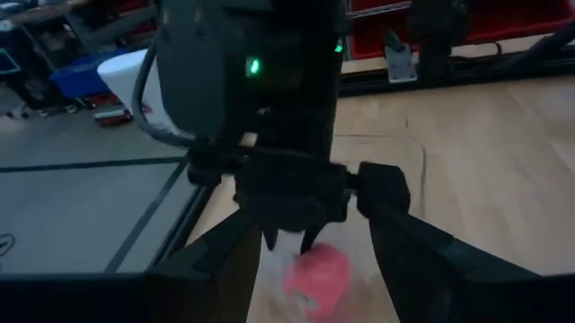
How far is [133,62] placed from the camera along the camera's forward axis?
76.91 inches

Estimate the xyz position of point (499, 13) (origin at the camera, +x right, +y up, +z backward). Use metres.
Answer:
(1.130, 0.810, -1.548)

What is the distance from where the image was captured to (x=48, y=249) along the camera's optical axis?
161.6 centimetres

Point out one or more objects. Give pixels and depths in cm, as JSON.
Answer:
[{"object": "roll", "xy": [316, 275], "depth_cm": 26.8}]

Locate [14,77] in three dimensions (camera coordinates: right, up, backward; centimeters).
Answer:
(-286.5, 90.4, -300.8)

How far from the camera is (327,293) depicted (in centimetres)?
26.4

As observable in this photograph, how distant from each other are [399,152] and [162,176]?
178.5cm

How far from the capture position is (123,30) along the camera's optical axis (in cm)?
317.2

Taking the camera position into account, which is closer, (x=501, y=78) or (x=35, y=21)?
(x=501, y=78)

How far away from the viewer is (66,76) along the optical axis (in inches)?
95.99

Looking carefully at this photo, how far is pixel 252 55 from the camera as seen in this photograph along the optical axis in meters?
0.131

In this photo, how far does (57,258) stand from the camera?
1.551 metres

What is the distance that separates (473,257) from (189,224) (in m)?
0.393

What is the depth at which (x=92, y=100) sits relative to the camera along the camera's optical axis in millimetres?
2866

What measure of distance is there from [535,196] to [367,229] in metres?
0.193

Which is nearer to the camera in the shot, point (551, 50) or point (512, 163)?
point (512, 163)

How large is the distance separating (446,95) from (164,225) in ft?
4.857

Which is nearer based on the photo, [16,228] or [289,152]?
[289,152]
